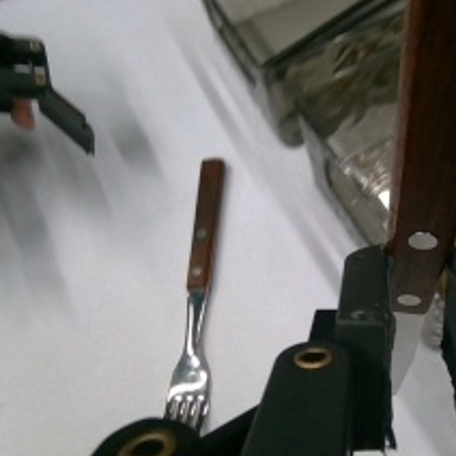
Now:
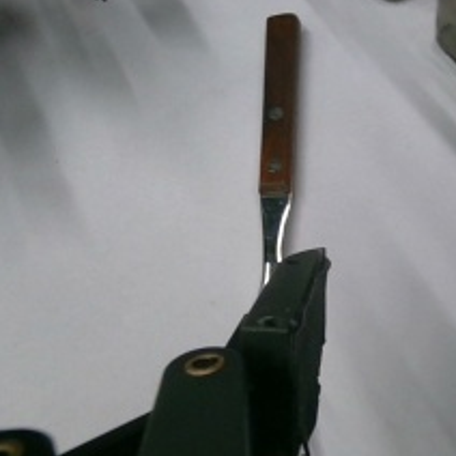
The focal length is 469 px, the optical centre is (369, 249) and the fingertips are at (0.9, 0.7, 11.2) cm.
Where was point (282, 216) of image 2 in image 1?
[202, 307]
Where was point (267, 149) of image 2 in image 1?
[194, 257]
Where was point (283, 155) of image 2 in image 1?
[204, 264]
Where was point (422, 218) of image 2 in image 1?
[291, 309]
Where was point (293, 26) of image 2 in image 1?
[219, 168]
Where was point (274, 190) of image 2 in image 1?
[197, 287]
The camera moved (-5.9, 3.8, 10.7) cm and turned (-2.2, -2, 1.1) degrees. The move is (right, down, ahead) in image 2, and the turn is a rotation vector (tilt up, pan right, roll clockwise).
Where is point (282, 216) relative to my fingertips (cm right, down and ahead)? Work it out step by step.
In image 1: (202, 307)
Lens distortion: small
Without the rotation = (202, 307) rotated by (2.2, 2, -1.1) degrees = (222, 291)
Parallax in y = 291 - 216 = 75 px
Pixels from centre = 291 - 249 = 42 px
Depth = (focal length * move down - pixels from centre * move ahead) / parallax = (469 * 3.8 - 42 * 10.7) / 75 = (1782.2 - 449.4) / 75 = 1332.8 / 75 = 17.8 cm
Right of the camera = (x - centre x) * depth / focal length = (282 - 369) * 17.8 / 469 = -3.3 cm
Down from the camera = (y - centre y) * depth / focal length = (216 - 249) * 17.8 / 469 = -1.3 cm
From the fingertips = (right, down, depth) - fingertips = (-3.3, -1.3, 17.8) - (0.9, 0.7, 11.2) = (-4.2, -2.0, 6.6) cm
Between the fingers? no
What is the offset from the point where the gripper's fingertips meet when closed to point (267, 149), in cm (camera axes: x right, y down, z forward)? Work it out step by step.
In image 1: (194, 257)
Lens distortion: small
Without the rotation = (194, 257) rotated by (2.2, 2, -1.1) degrees = (212, 242)
Parallax in y = 242 - 149 = 93 px
Pixels from centre = 242 - 249 = -7 px
Depth = (focal length * move down - pixels from centre * move ahead) / parallax = (469 * 3.8 - (-7) * 10.7) / 93 = (1782.2 - (-74.9)) / 93 = 1857.1 / 93 = 20.0 cm
Right of the camera = (x - centre x) * depth / focal length = (267 - 369) * 20.0 / 469 = -4.3 cm
Down from the camera = (y - centre y) * depth / focal length = (149 - 249) * 20.0 / 469 = -4.3 cm
From the fingertips = (right, down, depth) - fingertips = (-4.3, -4.3, 20.0) - (0.9, 0.7, 11.2) = (-5.2, -5.0, 8.8) cm
Between the fingers? no
